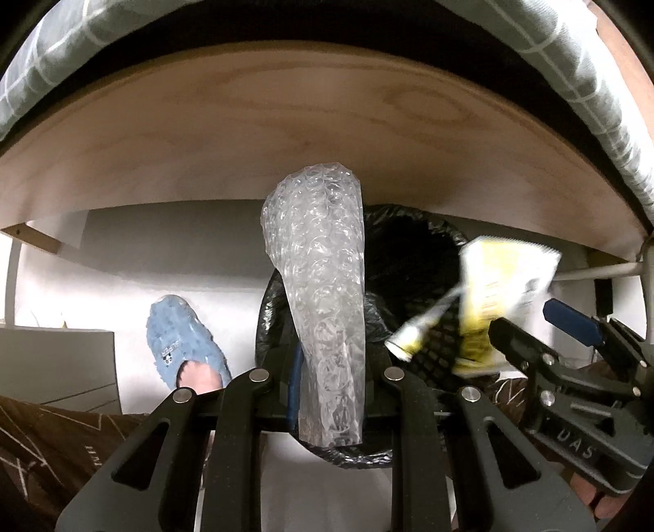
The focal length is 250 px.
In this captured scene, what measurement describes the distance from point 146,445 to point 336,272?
0.297 feet

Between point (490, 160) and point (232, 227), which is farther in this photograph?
point (232, 227)

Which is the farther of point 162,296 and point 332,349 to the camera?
point 162,296

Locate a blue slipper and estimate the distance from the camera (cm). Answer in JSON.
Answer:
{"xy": [180, 339], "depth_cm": 39.5}

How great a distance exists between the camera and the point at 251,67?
9.3 cm

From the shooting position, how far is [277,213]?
0.126 meters

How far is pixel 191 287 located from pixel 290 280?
43.1 centimetres

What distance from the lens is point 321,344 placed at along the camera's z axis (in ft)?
0.275

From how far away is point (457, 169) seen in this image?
17.8cm

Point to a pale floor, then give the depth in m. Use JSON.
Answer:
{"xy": [123, 286], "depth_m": 0.431}

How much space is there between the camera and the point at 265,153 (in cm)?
16.9

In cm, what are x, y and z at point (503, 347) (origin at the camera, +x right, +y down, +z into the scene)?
(10.0, 4.4, 11.0)

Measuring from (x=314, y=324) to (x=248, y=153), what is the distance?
141 mm

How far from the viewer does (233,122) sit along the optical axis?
13.3 cm

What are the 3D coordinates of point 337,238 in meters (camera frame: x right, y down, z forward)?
(0.005, -0.013, 0.109)

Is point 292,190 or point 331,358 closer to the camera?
point 331,358

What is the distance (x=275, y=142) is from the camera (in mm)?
158

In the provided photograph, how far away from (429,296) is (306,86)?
32.5 centimetres

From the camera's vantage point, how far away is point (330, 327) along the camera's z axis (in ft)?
0.285
